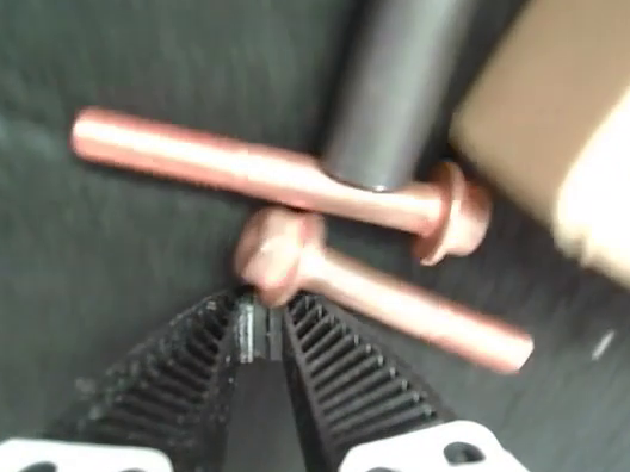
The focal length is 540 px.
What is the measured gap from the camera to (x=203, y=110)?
0.323 ft

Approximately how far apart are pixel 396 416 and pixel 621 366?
0.074m

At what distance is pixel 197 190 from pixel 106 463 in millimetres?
50

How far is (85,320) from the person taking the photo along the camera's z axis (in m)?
0.114

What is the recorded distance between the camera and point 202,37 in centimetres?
9.3

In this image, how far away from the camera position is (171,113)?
98 mm

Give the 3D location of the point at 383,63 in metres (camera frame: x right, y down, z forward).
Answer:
(0.012, -0.029, 0.091)

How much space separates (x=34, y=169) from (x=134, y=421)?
0.049 meters

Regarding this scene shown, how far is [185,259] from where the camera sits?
0.364ft

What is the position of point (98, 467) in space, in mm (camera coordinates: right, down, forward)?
(-29, 31, 73)

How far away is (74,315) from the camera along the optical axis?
4.46 inches

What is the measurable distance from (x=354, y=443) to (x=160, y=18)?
0.076 metres

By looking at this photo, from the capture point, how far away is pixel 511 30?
0.100 m

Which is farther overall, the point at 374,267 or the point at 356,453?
the point at 374,267

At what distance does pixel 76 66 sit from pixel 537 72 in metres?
0.080

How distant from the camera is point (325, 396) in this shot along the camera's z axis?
0.305ft

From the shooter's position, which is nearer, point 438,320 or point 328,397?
point 328,397

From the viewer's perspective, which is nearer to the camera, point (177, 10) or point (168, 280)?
point (177, 10)

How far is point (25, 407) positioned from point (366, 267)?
0.081 m

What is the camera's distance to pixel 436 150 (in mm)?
112

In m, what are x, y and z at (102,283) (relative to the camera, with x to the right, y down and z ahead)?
(-0.043, 0.009, 0.111)
